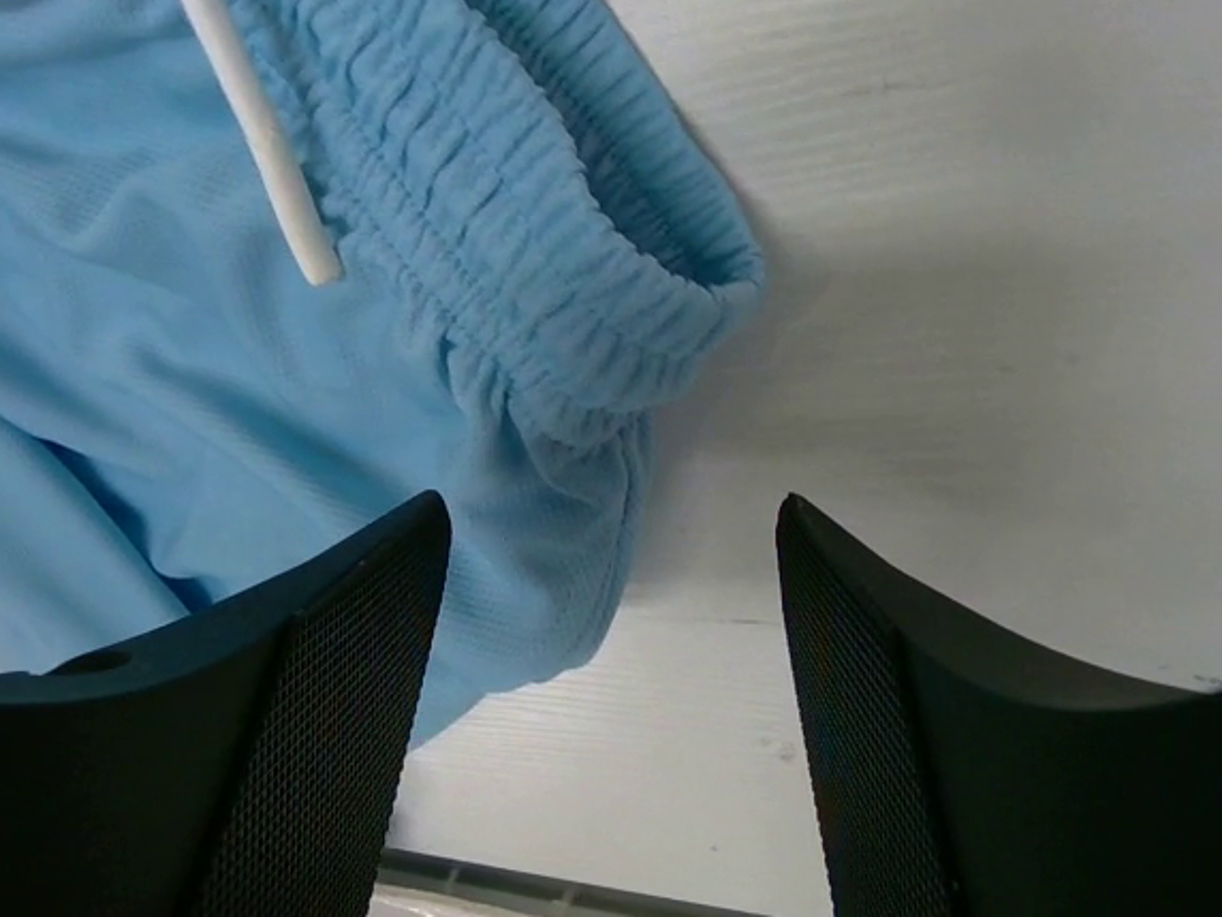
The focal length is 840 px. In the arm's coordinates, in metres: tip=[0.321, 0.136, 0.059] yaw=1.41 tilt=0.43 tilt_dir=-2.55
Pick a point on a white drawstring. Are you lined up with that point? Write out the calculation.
White drawstring: at (225, 41)
Going straight down, the gripper lands at: (684, 375)
Offset right in the picture ≈ -0.074 m
Offset up in the picture ≈ 0.072 m
Picture right, in the arm's axes = (cos(yaw), sin(yaw)) = (cos(1.41), sin(1.41)) = (0.160, 0.987)
Picture up, in the arm's axes = (-sin(yaw), cos(yaw)) = (-0.987, 0.160)
Move = offset right * picture right + offset up * picture up = -0.074 * (0.160, 0.987) + 0.072 * (-0.987, 0.160) = (-0.083, -0.062) m
Target = tip + move = (0.321, 0.136) + (-0.083, -0.062) = (0.238, 0.074) m
Length of the move = sqrt((-0.083)^2 + (-0.062)^2) = 0.104 m
Lined up (within 0.02 m)? 0.104 >= 0.02, so no
